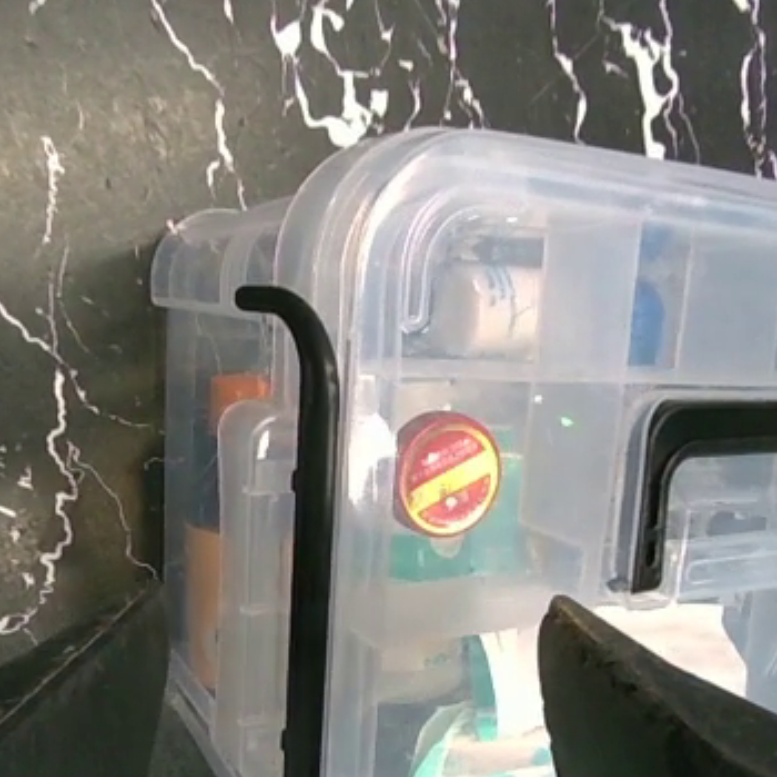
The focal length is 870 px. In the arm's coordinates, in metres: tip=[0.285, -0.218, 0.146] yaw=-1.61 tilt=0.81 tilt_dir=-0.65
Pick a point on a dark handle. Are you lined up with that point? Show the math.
Dark handle: pixel (318, 420)
Spot straight below the gripper: (337, 602)
Error right in the picture ≈ -0.005 m
Error up in the picture ≈ 0.033 m
Picture right, in the arm's axes = (cos(yaw), sin(yaw)) = (cos(-1.61), sin(-1.61)) = (-0.039, -0.999)
Picture up, in the arm's axes = (-sin(yaw), cos(yaw)) = (0.999, -0.039)
Move = error right × picture right + error up × picture up = -0.005 × (-0.039, -0.999) + 0.033 × (0.999, -0.039) = (0.033, 0.004) m
New position = tip + move = (0.285, -0.218) + (0.033, 0.004) = (0.318, -0.214) m
Length of the move = √(0.033² + 0.004²) = 0.033 m
Lined up (within 0.02 m)? 0.033 ≥ 0.02, so no
